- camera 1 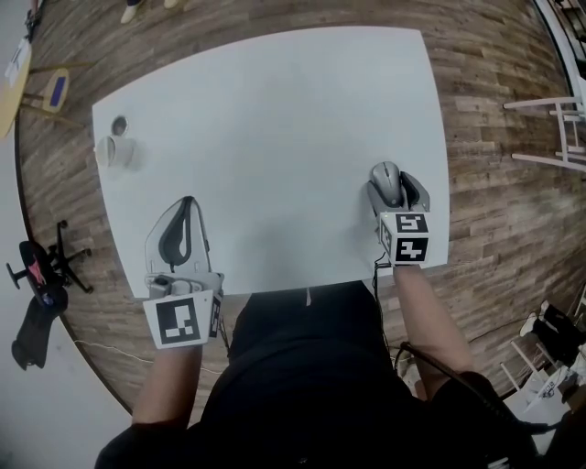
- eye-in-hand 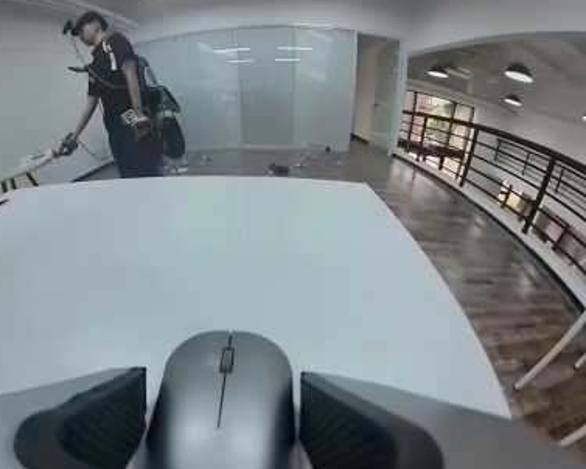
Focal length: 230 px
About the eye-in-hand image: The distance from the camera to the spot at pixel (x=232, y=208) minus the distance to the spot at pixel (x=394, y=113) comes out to -3.95 metres.
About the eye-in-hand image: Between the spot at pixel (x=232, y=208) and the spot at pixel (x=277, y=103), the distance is 4.38 metres.
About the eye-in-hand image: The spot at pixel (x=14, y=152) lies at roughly 1.39 metres from the camera.
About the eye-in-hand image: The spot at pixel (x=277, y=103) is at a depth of 3.99 metres.
